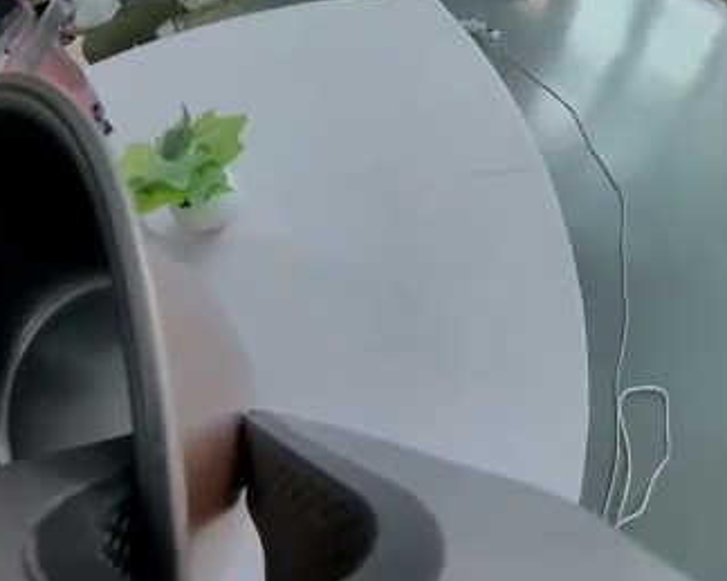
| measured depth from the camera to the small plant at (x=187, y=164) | 186 millimetres |
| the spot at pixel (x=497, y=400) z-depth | 231 millimetres |
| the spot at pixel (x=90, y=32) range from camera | 718 millimetres |
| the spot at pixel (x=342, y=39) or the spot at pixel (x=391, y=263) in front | the spot at pixel (x=391, y=263) |
